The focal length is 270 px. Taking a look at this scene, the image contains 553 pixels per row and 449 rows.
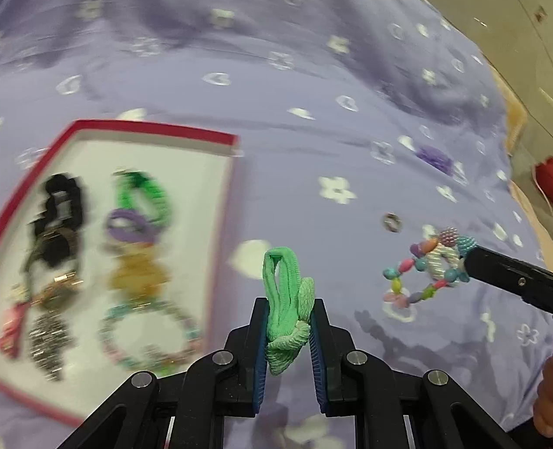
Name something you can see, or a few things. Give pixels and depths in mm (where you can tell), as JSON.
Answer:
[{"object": "green hair tie", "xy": [285, 296]}, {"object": "small metal ring", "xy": [392, 222]}, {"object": "red-rimmed tray", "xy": [153, 132], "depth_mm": 274}]

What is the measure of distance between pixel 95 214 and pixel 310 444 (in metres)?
0.249

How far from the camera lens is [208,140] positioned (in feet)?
0.940

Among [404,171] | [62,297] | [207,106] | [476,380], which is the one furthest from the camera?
[404,171]

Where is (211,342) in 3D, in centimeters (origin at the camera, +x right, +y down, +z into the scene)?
(-4.4, 7.8, 16.4)

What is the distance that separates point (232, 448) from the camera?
117 millimetres

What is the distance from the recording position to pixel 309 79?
0.451 m

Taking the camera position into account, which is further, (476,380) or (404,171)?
(404,171)

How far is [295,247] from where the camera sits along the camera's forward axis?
0.240 m

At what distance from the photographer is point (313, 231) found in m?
0.260

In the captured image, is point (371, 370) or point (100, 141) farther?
point (100, 141)

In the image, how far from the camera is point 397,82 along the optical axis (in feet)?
1.649

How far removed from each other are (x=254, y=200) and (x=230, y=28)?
1.164ft

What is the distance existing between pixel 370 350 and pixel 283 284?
0.398 feet

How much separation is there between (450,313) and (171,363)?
26.9 cm

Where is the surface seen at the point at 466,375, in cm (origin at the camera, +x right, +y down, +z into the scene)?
(17.7, 13.9, 17.5)

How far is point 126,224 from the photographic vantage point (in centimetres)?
19.6

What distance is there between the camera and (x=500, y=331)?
0.222m
